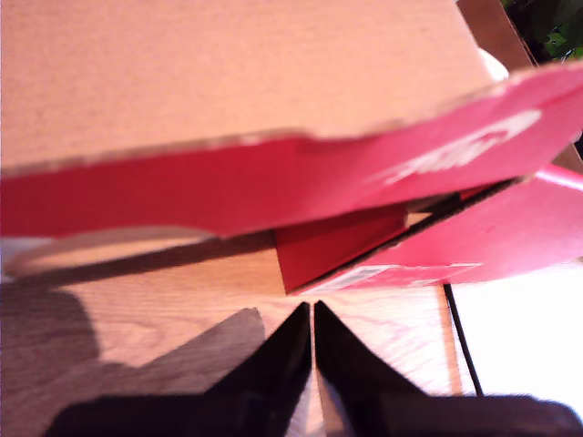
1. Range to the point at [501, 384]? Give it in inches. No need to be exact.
10 inches
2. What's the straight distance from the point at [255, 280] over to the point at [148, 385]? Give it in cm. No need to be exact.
6 centimetres
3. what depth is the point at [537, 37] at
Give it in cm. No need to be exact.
61 centimetres
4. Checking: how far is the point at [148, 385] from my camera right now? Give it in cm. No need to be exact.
14 centimetres
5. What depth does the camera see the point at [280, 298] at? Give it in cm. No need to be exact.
18 centimetres
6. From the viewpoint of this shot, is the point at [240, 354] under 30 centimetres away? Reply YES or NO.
YES
